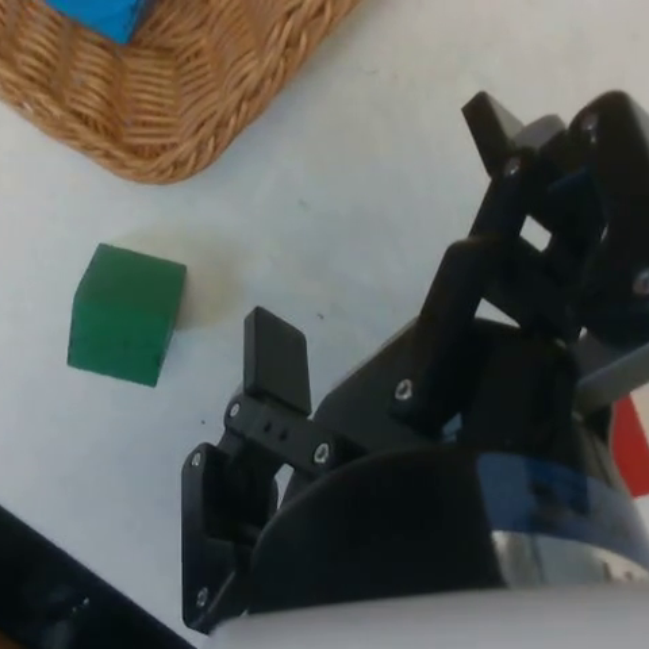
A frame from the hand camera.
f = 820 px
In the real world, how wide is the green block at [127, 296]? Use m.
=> about 0.051 m
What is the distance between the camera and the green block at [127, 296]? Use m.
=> about 0.414 m
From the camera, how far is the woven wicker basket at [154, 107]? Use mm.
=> about 355 mm
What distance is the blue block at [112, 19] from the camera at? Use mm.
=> about 299 mm
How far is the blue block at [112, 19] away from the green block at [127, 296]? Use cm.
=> about 14.9 cm
